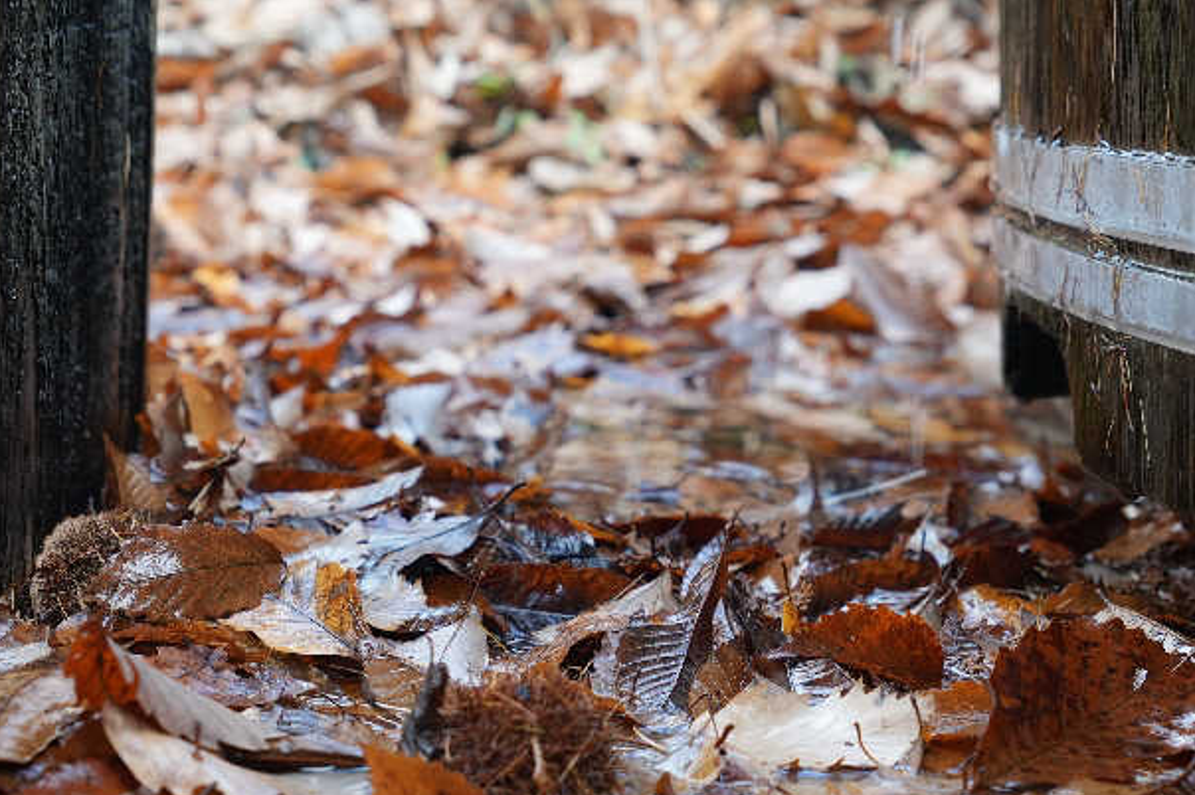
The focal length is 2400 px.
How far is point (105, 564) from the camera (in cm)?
89.0
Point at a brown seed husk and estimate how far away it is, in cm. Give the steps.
Location: (74, 562)
Edges: (34, 616), (113, 511)
Size in the image = √((113 - 34)² + (616 - 511)²) = 131 px
Actual size ≈ 4.9 cm
Depth = focal length · actual size / size in the image = 2400 · 4.9 / 131 = 89.8 cm
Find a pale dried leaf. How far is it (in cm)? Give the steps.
Location: (820, 728)
Edges: (699, 722), (919, 732)
Size in the image = √((919 - 699)² + (732 - 722)²) = 220 px
Actual size ≈ 7.5 cm
Depth = focal length · actual size / size in the image = 2400 · 7.5 / 220 = 81.8 cm
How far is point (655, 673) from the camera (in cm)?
85.9
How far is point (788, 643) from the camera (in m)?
0.90
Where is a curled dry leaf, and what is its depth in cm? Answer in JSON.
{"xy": [1097, 706], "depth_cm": 81.1}
